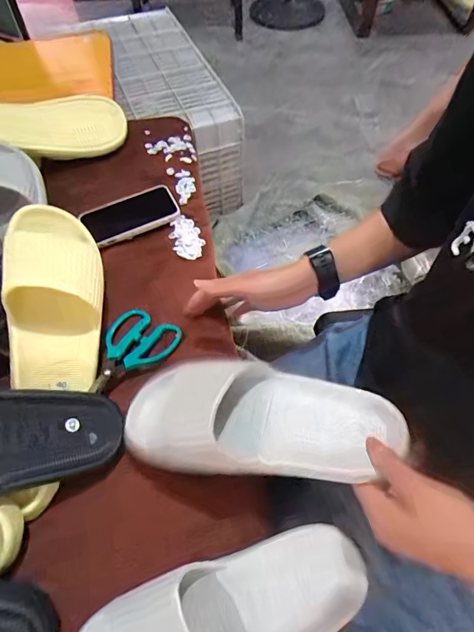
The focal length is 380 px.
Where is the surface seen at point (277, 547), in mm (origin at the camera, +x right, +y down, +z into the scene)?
(39, 218, 347)

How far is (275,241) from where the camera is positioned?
1.039 m

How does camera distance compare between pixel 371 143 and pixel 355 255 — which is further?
pixel 371 143

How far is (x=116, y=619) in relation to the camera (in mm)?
313

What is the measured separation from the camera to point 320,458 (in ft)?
1.064

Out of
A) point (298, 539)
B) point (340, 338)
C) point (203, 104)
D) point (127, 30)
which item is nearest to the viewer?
point (298, 539)

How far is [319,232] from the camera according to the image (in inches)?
41.09

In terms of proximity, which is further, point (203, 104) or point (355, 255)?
point (203, 104)

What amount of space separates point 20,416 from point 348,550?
0.341m

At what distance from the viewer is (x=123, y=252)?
0.566 metres

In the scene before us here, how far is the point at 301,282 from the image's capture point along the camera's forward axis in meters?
0.440

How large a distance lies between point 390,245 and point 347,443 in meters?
0.221

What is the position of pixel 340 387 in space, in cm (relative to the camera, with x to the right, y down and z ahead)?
(9.8, 6.8, 35.1)

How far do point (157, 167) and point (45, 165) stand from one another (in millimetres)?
182

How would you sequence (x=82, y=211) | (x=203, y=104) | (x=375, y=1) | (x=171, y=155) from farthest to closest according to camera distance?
1. (x=375, y=1)
2. (x=203, y=104)
3. (x=171, y=155)
4. (x=82, y=211)

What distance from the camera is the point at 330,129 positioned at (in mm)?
1535

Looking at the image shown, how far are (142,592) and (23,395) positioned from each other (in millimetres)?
218

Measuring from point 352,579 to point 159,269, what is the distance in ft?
1.422

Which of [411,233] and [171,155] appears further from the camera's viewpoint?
[171,155]

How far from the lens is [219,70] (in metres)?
1.854

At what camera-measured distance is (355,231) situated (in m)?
0.429

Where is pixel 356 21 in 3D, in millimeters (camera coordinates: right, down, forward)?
(666, -1630, 2176)

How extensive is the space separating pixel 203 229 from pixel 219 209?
0.495 meters
